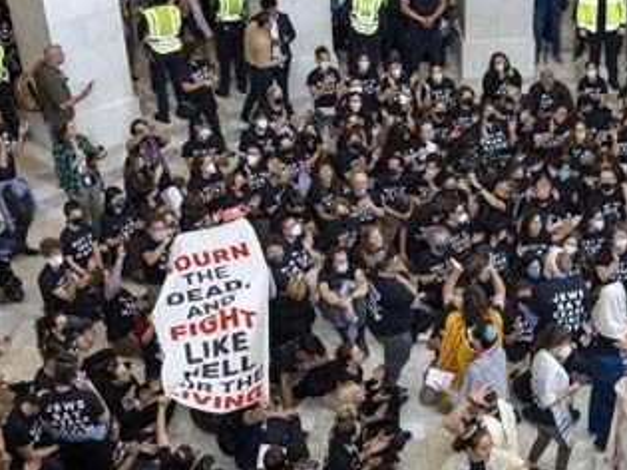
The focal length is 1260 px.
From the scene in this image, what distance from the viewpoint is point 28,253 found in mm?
13117

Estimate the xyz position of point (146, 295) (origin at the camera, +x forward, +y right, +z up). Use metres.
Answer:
(11.94, -1.53, -0.57)

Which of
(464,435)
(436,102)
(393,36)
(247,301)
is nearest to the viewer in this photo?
(464,435)

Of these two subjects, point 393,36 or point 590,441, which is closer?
point 590,441

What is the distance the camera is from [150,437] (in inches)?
373

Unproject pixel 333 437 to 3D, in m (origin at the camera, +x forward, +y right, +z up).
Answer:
(8.36, 0.13, -1.34)

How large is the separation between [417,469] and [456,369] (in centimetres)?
89

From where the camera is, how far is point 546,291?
9840mm

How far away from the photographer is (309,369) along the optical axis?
10.3 meters

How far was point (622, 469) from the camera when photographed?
8.63m

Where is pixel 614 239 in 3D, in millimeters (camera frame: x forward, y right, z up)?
(10465, 2529, -33)

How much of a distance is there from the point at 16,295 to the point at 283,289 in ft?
11.1

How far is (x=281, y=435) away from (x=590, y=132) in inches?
207

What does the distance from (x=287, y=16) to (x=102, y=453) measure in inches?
312

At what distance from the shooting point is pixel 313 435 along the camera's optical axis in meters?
10.2

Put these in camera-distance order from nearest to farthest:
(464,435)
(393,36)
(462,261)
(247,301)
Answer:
(464,435) → (247,301) → (462,261) → (393,36)

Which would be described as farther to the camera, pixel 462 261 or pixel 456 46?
pixel 456 46

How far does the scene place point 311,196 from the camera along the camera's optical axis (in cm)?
1219

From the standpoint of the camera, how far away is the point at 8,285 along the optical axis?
485 inches

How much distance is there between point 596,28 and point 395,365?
22.4ft

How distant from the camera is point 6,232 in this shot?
1260 cm

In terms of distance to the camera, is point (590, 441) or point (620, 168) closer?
point (590, 441)

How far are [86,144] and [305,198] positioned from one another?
2.19 meters
